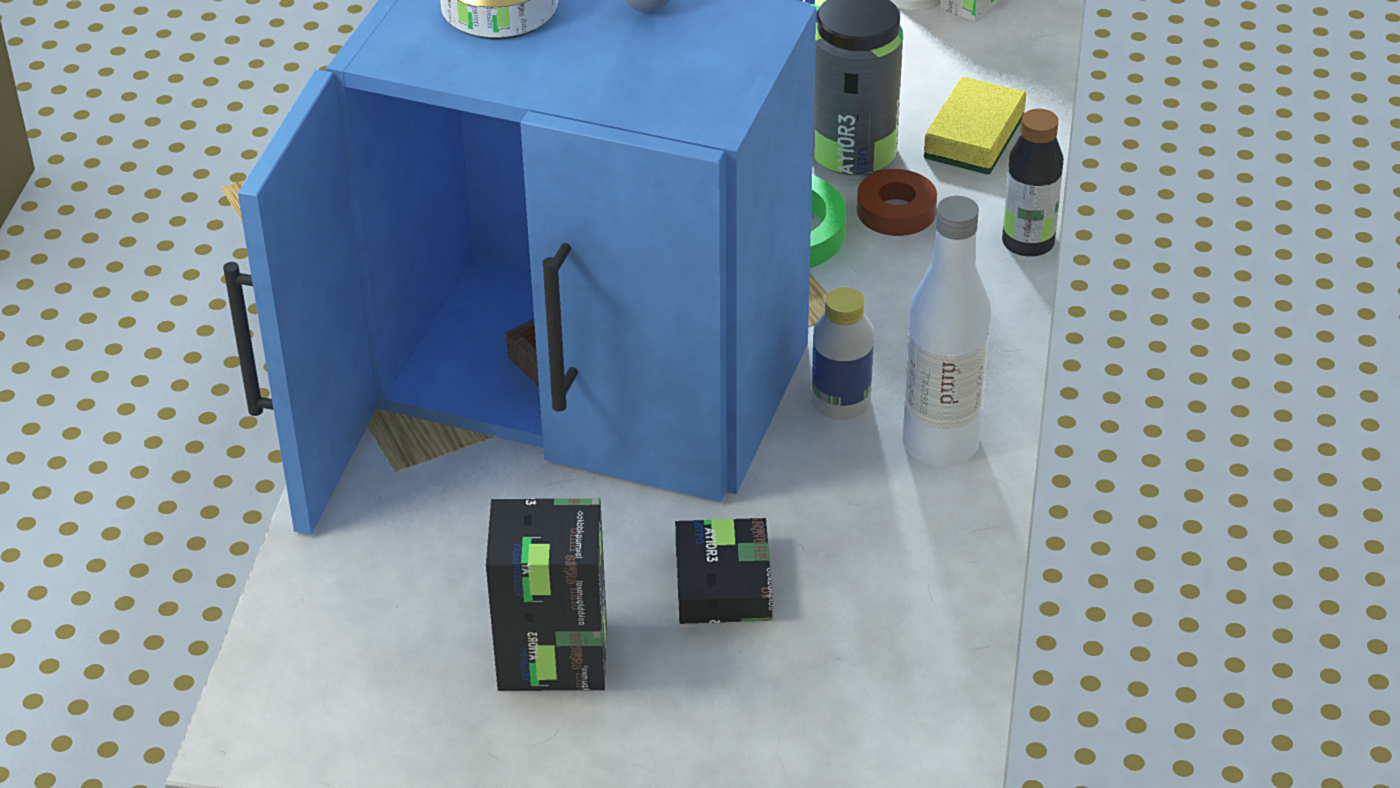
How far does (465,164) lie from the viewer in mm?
2104

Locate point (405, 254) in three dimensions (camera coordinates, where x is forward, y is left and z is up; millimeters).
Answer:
(2022, 230, 109)

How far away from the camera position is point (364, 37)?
1.861 meters

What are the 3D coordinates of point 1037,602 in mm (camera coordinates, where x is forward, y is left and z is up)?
(3004, -392, -242)

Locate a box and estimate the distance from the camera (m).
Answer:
(723, 571), 1.886 m

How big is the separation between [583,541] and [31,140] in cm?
215.0

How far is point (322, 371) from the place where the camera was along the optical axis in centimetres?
191.3

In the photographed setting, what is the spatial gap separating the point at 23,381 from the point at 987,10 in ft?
4.793

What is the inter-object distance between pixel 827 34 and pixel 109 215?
164.7 cm

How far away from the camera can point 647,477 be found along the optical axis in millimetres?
1981

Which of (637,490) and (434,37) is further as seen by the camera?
(637,490)

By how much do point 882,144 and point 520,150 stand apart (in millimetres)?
352

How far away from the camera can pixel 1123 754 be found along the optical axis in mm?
2837

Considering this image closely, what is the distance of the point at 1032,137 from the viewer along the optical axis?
83.24 inches

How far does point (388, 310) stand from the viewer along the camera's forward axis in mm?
2013

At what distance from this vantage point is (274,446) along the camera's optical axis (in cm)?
320.9

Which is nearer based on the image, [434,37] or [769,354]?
[434,37]

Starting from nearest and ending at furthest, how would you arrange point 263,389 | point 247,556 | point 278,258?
point 278,258, point 247,556, point 263,389
